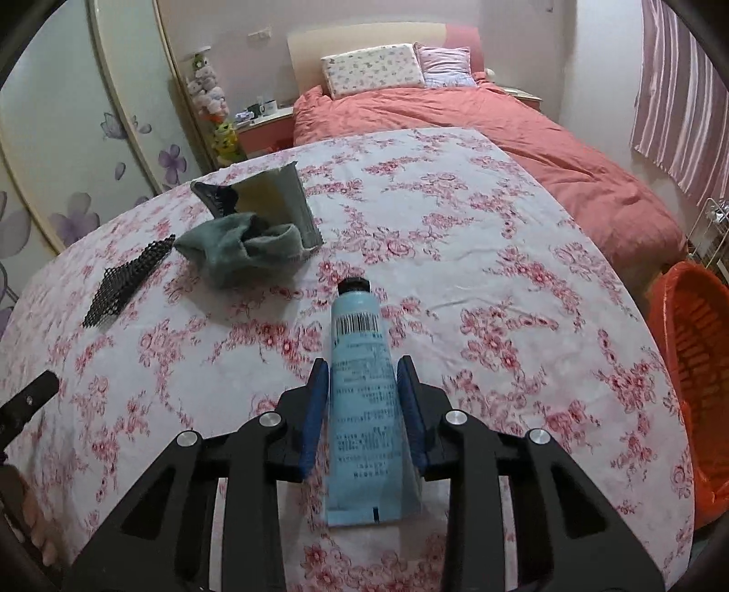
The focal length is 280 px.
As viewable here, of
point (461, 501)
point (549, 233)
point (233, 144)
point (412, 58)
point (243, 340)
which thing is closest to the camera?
point (461, 501)

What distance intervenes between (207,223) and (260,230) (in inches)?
1.67

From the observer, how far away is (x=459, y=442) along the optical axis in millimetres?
67

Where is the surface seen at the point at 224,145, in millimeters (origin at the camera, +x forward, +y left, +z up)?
(1723, 1057, 1146)

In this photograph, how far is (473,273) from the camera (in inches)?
6.50

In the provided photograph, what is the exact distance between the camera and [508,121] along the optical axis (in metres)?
1.07

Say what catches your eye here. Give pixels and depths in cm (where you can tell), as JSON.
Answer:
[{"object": "green cloth", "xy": [241, 247], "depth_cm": 14.9}, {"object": "orange basket", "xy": [697, 359]}, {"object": "opened packet", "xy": [277, 201], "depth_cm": 16.7}, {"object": "tube", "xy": [360, 386], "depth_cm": 10.2}, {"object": "pink blanket", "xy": [478, 118], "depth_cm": 110.3}]

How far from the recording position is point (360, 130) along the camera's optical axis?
1040 mm

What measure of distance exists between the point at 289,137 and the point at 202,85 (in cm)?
82.6

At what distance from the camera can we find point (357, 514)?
0.08m

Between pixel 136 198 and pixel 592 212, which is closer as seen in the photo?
pixel 592 212

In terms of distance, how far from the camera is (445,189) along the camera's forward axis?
0.23m

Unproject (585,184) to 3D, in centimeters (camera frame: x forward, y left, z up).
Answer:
(66.6, -73.9, 37.5)

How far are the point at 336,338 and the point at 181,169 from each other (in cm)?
208.3

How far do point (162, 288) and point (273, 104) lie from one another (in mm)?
2046

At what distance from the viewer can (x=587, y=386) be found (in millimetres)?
109

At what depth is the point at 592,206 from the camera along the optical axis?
0.58m

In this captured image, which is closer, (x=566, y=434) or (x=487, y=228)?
(x=566, y=434)
